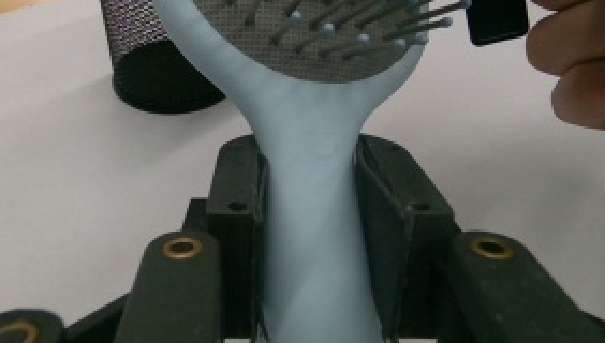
lens-to-cup near (x=138, y=9) distance:
23.5 cm
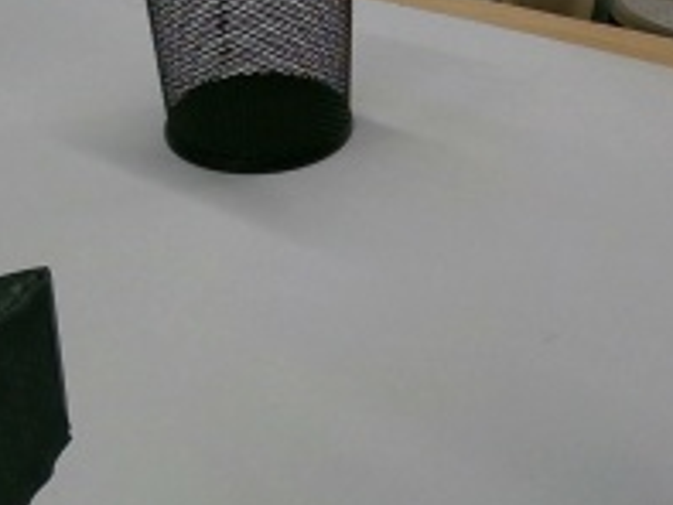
lens-to-point at (x=199, y=445) distance:
19.6 cm
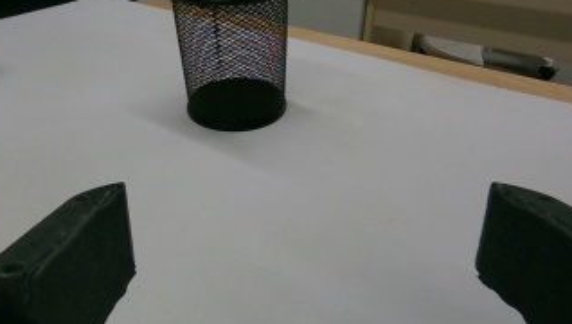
lens-to-point at (x=429, y=40) distance:
184.6 cm
